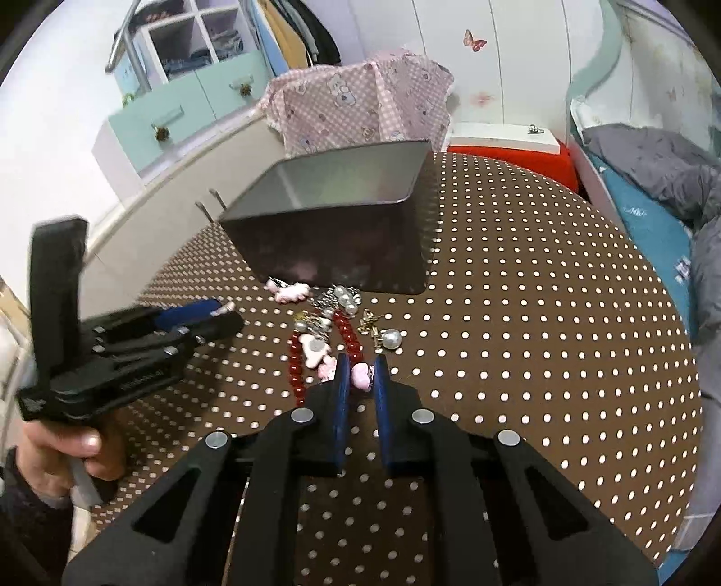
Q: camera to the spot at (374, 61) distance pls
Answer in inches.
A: It's 26.5 in away.
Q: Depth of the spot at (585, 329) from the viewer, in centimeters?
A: That's 12.2 cm.
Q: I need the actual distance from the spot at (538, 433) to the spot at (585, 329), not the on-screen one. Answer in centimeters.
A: Close to 7.0 cm.
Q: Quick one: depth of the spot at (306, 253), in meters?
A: Roughly 0.176 m.
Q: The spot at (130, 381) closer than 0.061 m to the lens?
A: no
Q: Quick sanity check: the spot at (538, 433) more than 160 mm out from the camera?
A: no
